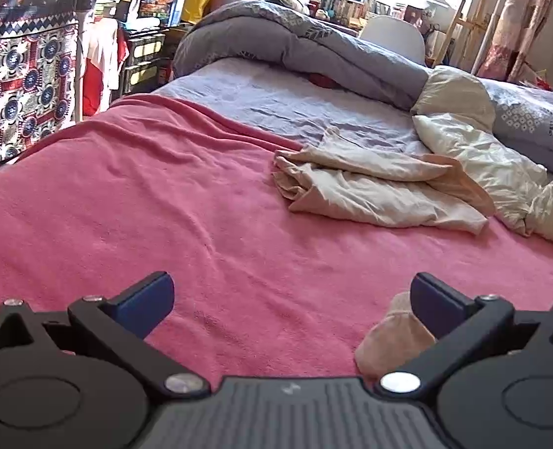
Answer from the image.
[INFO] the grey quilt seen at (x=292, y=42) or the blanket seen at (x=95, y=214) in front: The blanket.
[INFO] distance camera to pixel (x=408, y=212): 50.6 centimeters.
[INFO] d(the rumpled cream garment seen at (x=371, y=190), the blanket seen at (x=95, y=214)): 38.0 centimeters.
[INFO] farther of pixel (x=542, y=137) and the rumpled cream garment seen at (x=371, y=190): Pixel (x=542, y=137).
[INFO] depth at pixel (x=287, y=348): 27.7 centimeters.
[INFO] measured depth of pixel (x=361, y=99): 105.9 centimeters.
